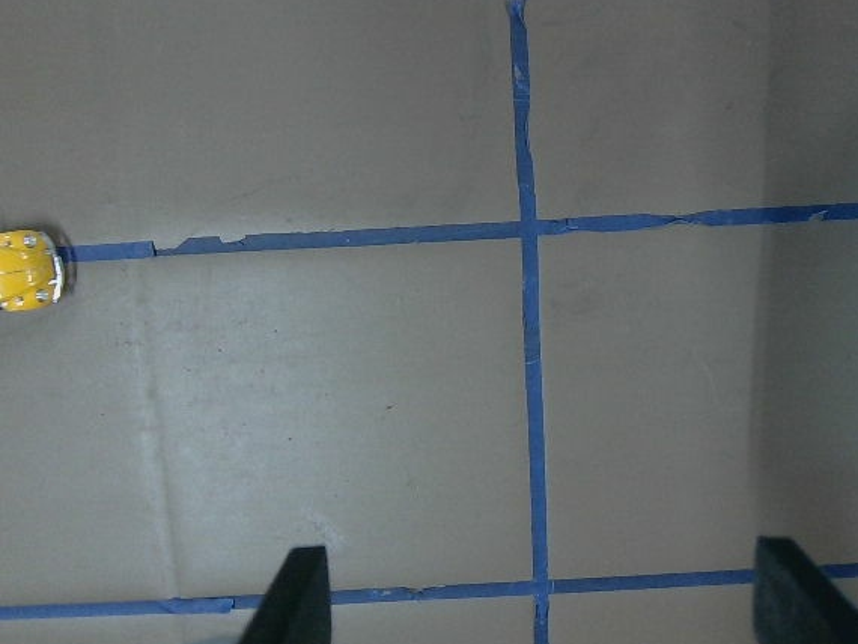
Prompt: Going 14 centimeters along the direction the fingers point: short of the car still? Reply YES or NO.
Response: YES

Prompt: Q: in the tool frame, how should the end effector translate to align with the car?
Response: 28 centimeters to the left; 5 centimeters up

